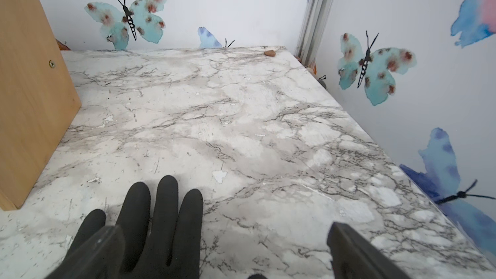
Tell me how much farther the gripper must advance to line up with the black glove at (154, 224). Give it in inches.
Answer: 2.1 in
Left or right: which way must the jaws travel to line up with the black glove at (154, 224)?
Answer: left
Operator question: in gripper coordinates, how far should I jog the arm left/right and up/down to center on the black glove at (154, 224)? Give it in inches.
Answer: left: 2.0 in, down: 2.4 in
